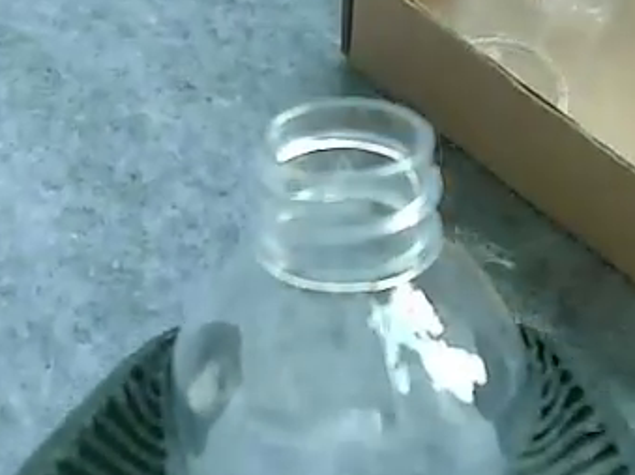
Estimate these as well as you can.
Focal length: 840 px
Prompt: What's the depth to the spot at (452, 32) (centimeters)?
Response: 18.7 centimeters

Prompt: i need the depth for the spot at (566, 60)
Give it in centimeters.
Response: 23.2 centimeters

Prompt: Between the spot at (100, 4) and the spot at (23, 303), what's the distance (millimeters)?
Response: 93 millimeters

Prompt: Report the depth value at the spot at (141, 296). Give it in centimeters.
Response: 19.8 centimeters

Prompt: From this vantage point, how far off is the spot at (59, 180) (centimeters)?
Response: 21.3 centimeters

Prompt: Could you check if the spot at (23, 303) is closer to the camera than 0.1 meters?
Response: nope

